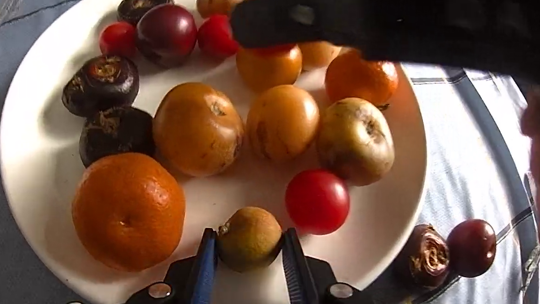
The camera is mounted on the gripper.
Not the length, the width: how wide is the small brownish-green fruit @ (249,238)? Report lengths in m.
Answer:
0.029
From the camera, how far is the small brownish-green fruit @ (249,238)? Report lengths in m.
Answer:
0.110
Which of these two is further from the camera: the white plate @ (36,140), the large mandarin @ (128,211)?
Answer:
white plate
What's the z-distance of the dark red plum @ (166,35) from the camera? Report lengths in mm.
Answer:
147
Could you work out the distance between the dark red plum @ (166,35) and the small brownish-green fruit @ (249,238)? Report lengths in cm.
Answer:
12.1
